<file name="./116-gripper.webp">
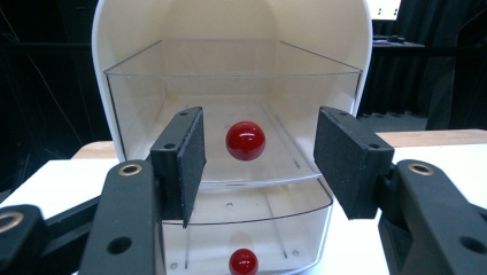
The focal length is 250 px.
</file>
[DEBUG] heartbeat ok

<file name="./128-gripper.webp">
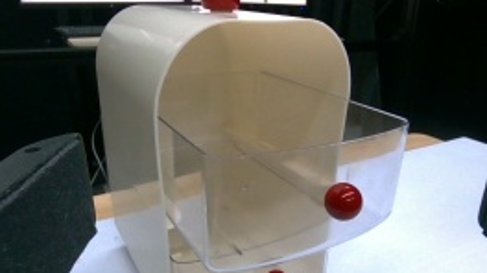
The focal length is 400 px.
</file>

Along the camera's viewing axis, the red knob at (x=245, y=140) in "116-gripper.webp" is 104 mm out.
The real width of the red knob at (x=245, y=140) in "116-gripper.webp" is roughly 16 mm.
